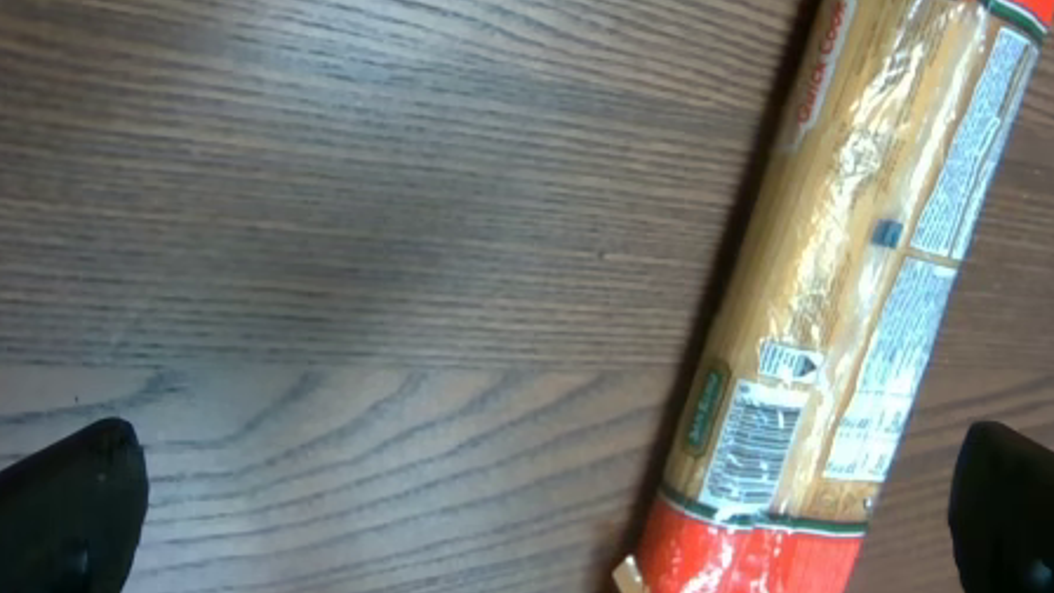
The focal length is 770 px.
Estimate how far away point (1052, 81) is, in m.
0.297
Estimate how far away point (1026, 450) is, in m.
0.083
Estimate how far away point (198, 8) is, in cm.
18.5
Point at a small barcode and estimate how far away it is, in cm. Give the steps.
Position in the image: (756, 438)
Edges: (732, 510), (772, 389)
Span in the image = √((772 − 732)² + (510 − 389)²) = 127 px
Actual span ≈ 4.3 cm
Distance from the camera = focal length × actual span / span in the image = 770 × 4.3 / 127 = 26.1 cm
